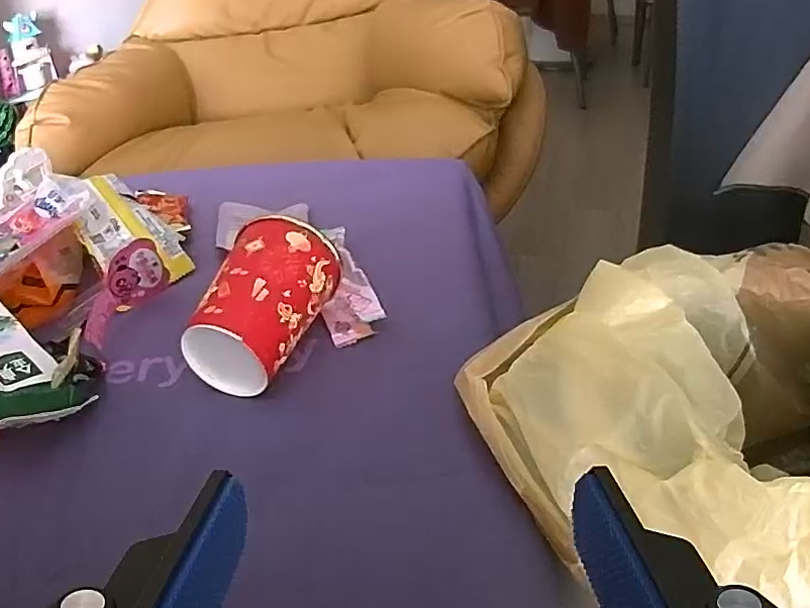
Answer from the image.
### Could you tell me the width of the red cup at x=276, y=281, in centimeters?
Edge to edge, the red cup at x=276, y=281 spans 5.4 cm.

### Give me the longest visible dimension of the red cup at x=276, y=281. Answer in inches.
Along its longest axis, the red cup at x=276, y=281 measures 4.0 in.

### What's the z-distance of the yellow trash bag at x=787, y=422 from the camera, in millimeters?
Relative to the camera, the yellow trash bag at x=787, y=422 sits at a depth of 311 mm.

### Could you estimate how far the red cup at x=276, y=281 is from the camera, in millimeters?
The camera is separated from the red cup at x=276, y=281 by 315 mm.

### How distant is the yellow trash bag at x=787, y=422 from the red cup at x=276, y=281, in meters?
The red cup at x=276, y=281 and the yellow trash bag at x=787, y=422 are 0.297 m apart.

